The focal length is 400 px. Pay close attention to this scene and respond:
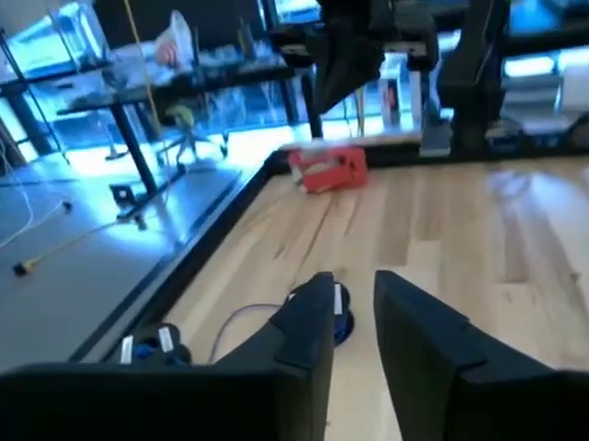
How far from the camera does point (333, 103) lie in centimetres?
40.0

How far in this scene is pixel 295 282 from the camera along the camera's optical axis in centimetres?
48.6

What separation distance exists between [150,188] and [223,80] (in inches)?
52.77

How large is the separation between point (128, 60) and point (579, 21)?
98.70 inches

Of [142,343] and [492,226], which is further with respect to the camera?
[492,226]

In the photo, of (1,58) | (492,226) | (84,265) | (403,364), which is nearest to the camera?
(403,364)

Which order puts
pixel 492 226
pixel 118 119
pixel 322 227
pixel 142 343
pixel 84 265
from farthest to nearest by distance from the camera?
1. pixel 118 119
2. pixel 84 265
3. pixel 322 227
4. pixel 492 226
5. pixel 142 343

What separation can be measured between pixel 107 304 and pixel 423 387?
2176mm

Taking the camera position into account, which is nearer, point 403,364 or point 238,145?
point 403,364

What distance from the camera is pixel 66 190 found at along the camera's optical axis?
3641mm

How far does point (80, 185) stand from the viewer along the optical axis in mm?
3662

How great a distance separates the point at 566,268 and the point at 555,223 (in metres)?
0.088

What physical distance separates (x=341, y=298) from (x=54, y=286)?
7.676ft

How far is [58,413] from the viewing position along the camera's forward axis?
37 mm

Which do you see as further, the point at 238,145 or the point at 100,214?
the point at 238,145

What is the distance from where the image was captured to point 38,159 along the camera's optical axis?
455.5 cm

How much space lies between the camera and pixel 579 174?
1.802ft

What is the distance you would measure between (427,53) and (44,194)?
406.7 cm

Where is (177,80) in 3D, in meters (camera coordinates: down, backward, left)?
(-0.777, -2.218, 0.647)

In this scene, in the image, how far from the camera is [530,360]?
0.059 metres

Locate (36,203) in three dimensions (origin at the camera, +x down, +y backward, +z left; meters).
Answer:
(-0.143, -3.482, 2.234)

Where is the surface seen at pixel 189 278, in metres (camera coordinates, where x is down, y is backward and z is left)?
(0.078, -0.533, 0.139)

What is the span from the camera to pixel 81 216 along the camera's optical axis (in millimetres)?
3048
